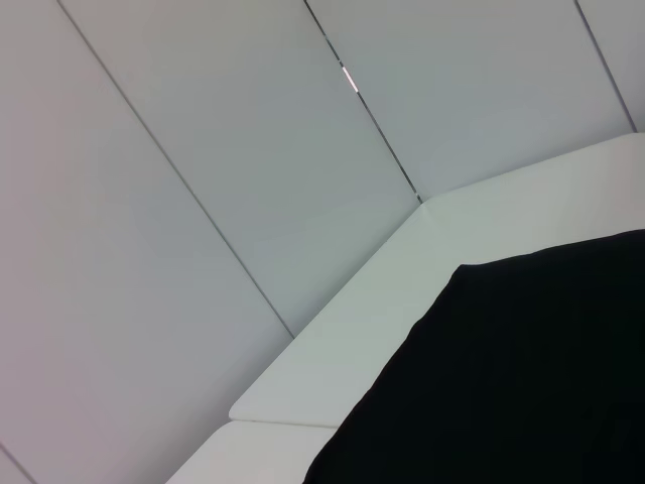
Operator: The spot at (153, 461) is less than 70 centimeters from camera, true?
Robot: no
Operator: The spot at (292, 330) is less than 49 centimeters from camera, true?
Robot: no
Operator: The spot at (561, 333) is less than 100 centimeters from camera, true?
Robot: yes
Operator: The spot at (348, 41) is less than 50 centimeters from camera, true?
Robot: no
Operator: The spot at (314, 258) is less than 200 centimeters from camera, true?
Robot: yes
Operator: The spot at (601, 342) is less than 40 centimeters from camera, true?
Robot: no
